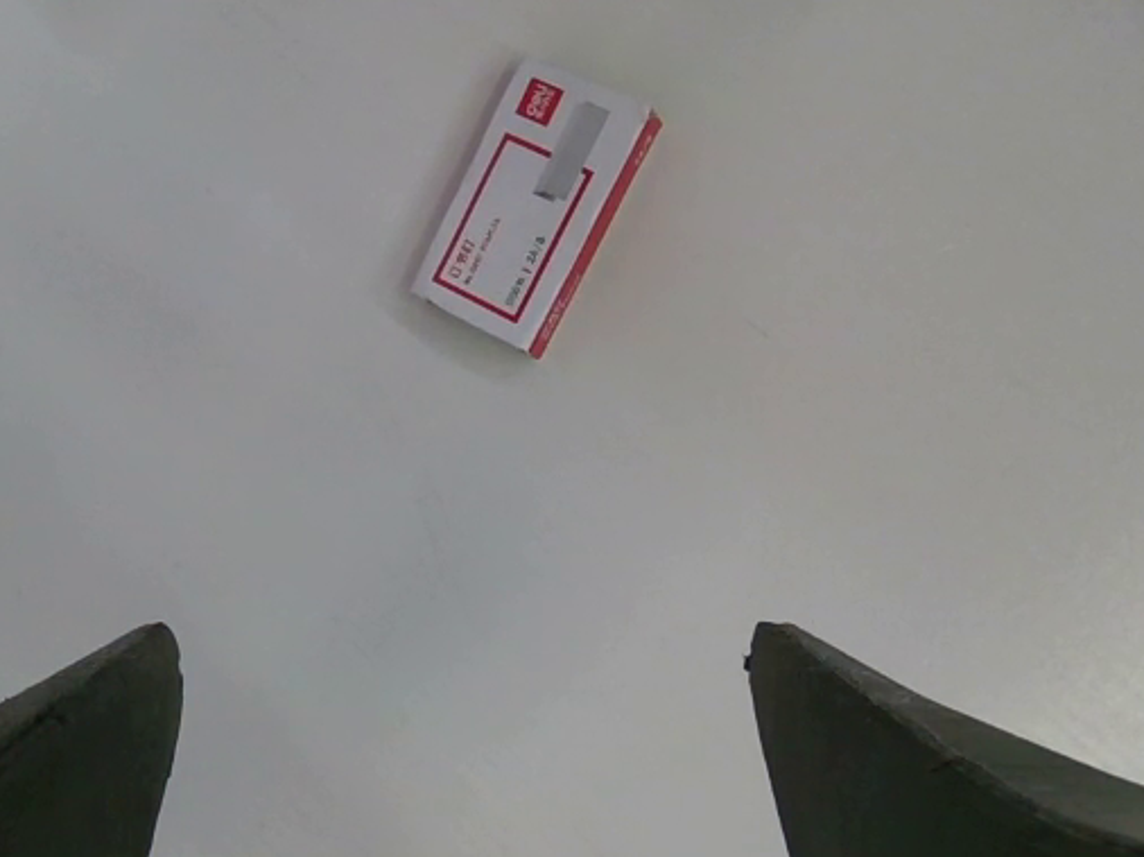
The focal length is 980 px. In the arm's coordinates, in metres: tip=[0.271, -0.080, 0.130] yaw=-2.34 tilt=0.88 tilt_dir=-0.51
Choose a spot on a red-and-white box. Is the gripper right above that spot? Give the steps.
Red-and-white box: pixel (573, 132)
Spot straight below the gripper: (603, 581)
Offset right in the picture ≈ -0.006 m
Offset up in the picture ≈ 0.117 m
Picture right, in the arm's axes = (cos(yaw), sin(yaw)) = (cos(-2.34), sin(-2.34)) = (-0.696, -0.718)
Picture up, in the arm's axes = (-sin(yaw), cos(yaw)) = (0.718, -0.696)
Move = offset right * picture right + offset up * picture up = -0.006 * (-0.696, -0.718) + 0.117 * (0.718, -0.696) = (0.088, -0.077) m
New position = tip + move = (0.271, -0.080) + (0.088, -0.077) = (0.359, -0.157) m
Distance to move = sqrt(0.088^2 + (-0.077)^2) = 0.117 m
Lined up (within 0.02 m)? 0.117 >= 0.02, so no
